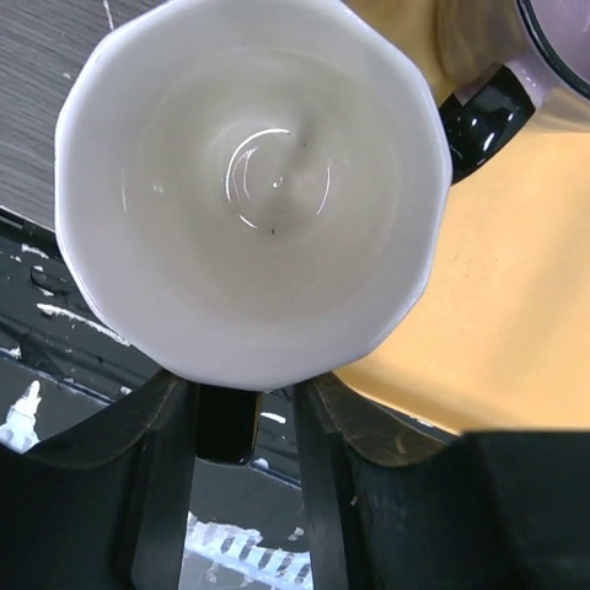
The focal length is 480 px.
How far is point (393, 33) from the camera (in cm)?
18.6
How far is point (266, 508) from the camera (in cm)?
25.3
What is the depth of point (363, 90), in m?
0.109
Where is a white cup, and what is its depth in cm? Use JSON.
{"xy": [253, 166], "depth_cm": 13.2}
